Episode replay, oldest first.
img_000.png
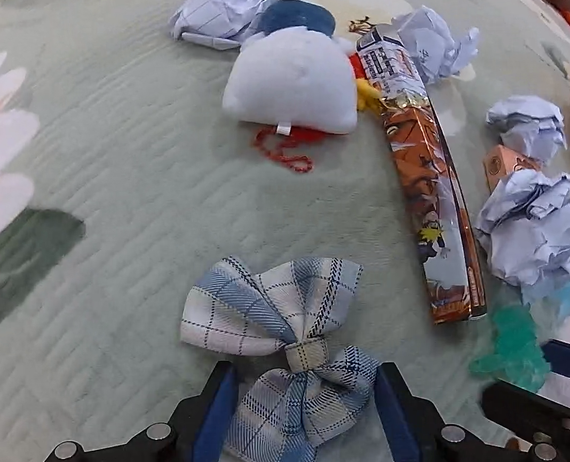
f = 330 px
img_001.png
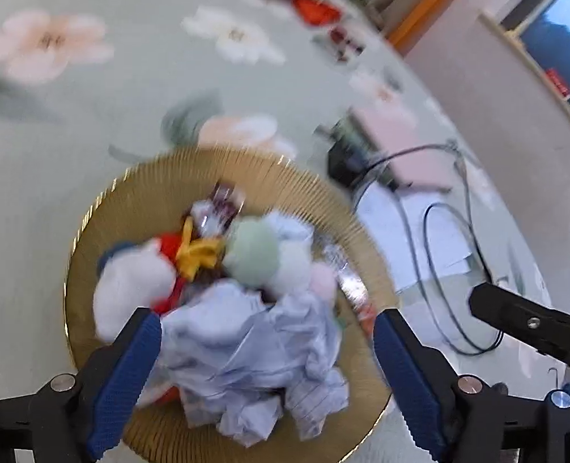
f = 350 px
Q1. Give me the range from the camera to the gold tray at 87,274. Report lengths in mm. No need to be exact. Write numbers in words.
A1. two hundred millimetres

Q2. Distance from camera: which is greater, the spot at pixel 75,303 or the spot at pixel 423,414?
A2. the spot at pixel 75,303

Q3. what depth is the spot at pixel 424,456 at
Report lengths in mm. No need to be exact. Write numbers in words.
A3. three hundred twenty-six millimetres

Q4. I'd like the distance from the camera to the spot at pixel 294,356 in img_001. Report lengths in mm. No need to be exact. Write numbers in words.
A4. two hundred nineteen millimetres

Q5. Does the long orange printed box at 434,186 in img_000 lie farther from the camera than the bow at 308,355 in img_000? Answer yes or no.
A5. yes

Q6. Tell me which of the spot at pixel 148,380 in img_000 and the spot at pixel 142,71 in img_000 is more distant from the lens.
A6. the spot at pixel 142,71 in img_000

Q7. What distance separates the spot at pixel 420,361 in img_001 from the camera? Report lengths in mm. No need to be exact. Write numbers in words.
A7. eighty-six millimetres

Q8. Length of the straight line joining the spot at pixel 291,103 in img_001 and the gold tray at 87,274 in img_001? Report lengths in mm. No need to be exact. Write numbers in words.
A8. four hundred forty millimetres

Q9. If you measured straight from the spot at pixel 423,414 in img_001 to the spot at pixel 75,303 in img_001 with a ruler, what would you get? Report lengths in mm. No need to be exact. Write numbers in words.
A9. one hundred ninety-six millimetres

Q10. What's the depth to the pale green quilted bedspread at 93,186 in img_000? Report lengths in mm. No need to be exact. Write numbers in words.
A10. one hundred thirty millimetres

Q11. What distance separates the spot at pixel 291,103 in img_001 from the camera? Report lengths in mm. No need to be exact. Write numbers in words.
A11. five hundred forty-three millimetres

